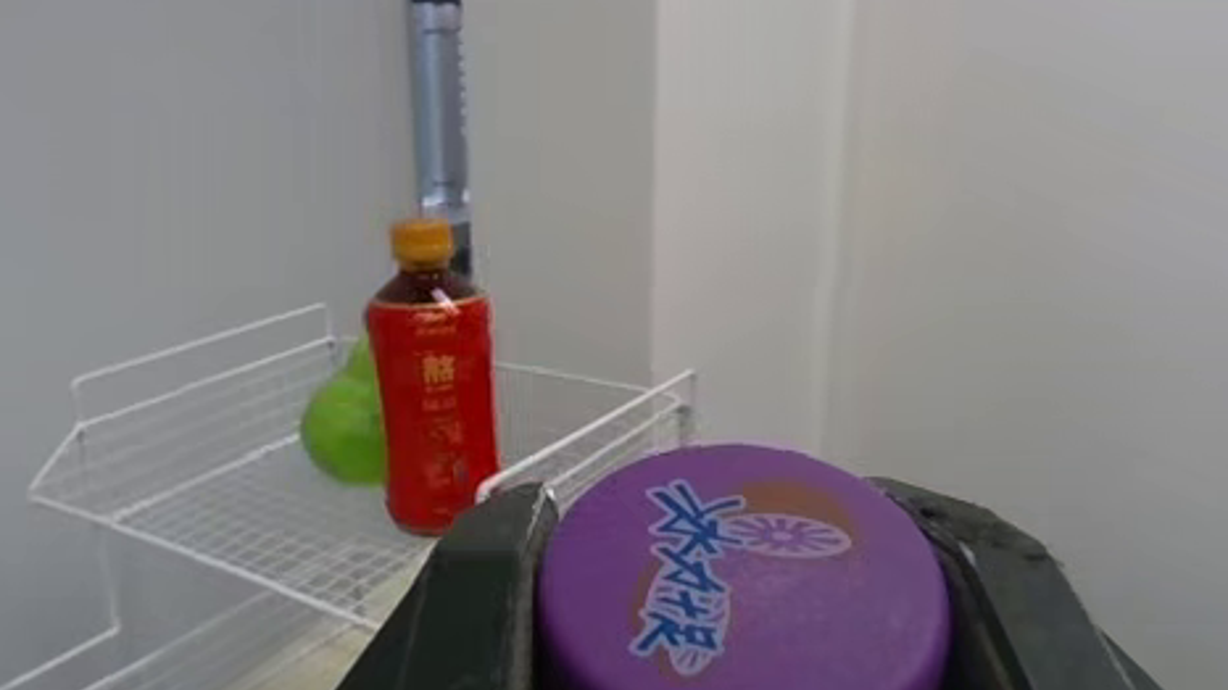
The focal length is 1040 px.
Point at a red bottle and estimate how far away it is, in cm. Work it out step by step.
Position in the image: (425, 319)
Opposite edges: (381, 379), (491, 372)
Span in pixels = √((491 - 381)² + (379 - 372)²) = 110 px
Real span ≈ 4.2 cm
Distance from the camera = focal length × real span / span in pixels = 1040 × 4.2 / 110 = 39.7 cm
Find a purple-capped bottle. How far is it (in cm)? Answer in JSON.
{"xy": [741, 609], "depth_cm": 7.5}
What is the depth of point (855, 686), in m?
0.069
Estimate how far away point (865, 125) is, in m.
0.867
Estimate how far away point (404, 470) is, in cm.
41.1
